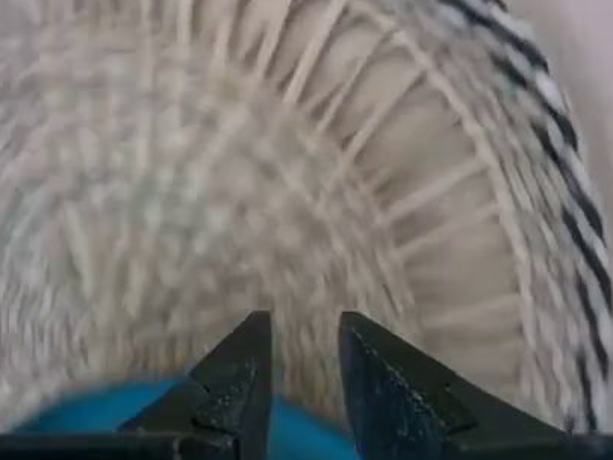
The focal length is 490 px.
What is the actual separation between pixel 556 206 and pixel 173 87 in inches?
5.24

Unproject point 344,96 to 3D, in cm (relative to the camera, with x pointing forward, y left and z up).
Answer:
(16.9, -1.2, 4.5)

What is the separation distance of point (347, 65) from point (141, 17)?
0.231ft

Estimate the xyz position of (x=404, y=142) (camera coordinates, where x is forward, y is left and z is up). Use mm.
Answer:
(170, -32, 29)

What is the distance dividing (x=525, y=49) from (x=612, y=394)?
12.0cm

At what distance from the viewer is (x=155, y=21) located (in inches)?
6.34

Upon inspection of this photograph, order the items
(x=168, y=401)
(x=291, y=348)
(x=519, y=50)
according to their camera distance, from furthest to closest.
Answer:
(x=291, y=348)
(x=519, y=50)
(x=168, y=401)

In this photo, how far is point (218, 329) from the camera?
17.9cm

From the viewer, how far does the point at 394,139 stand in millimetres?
170

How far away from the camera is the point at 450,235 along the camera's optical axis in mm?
173

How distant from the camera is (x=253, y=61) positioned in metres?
0.168

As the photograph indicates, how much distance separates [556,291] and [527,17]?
0.089 meters

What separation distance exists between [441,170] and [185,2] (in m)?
0.102

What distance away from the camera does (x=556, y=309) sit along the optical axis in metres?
0.174

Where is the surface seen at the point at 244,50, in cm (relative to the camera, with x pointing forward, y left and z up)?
(16.8, 2.2, 6.1)

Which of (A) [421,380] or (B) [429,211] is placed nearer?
(A) [421,380]

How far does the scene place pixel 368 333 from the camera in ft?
0.303

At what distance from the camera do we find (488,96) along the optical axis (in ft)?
0.539

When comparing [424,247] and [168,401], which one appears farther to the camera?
[424,247]

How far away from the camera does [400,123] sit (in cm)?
16.9

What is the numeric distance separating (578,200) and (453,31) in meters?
0.068

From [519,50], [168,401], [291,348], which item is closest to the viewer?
[168,401]
